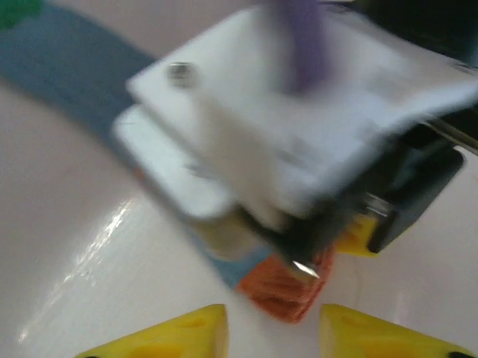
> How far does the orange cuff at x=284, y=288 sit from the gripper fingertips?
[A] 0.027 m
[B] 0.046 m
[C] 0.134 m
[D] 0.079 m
B
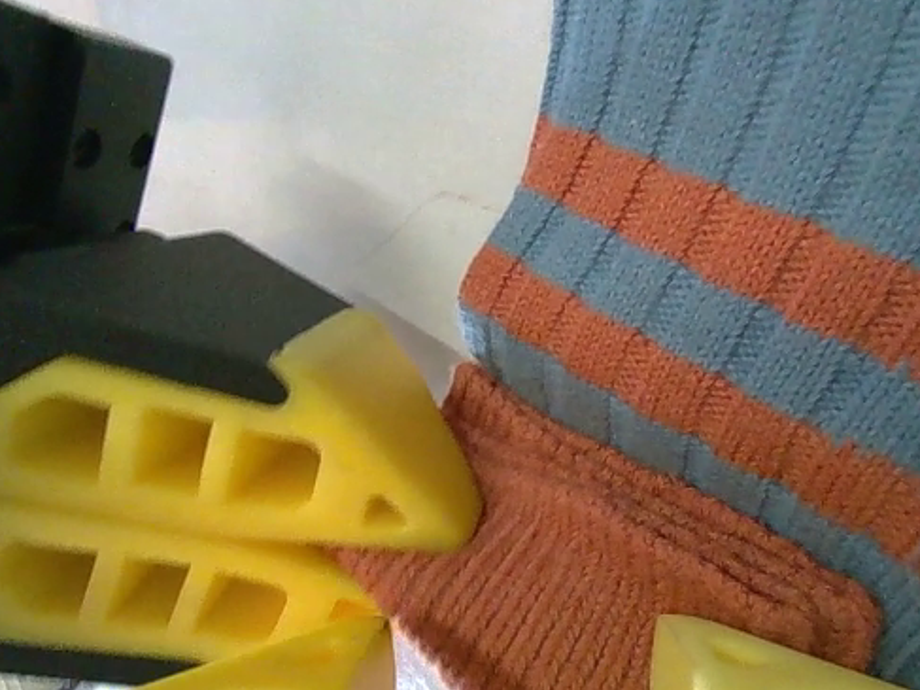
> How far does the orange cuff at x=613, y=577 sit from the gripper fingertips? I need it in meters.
0.015 m
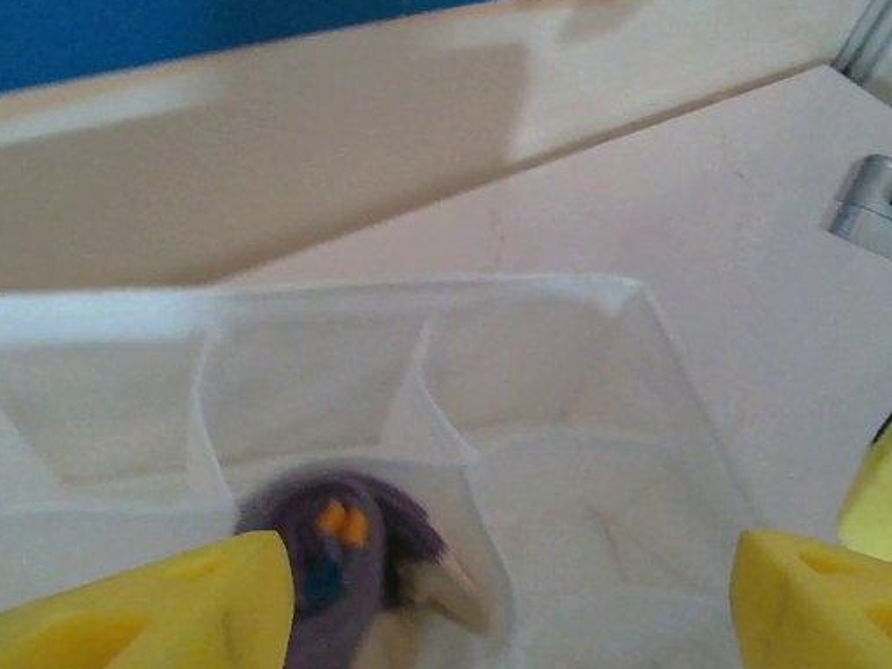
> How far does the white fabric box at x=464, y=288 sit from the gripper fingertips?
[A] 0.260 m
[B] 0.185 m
B
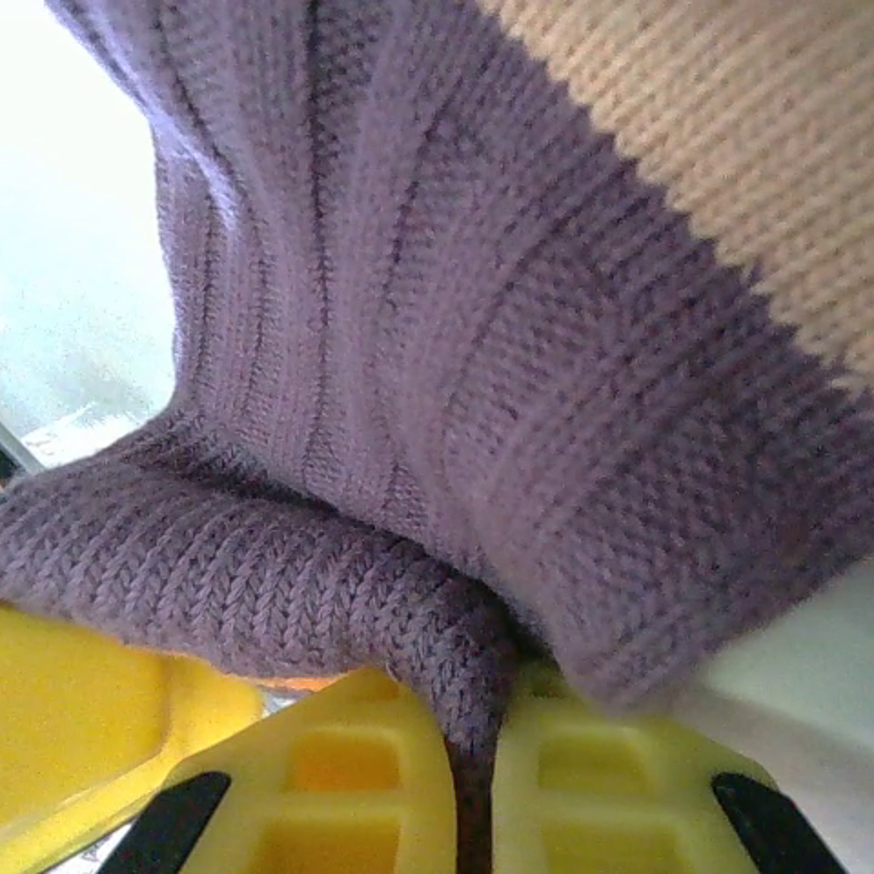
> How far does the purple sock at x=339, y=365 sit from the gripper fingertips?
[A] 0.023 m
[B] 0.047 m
B
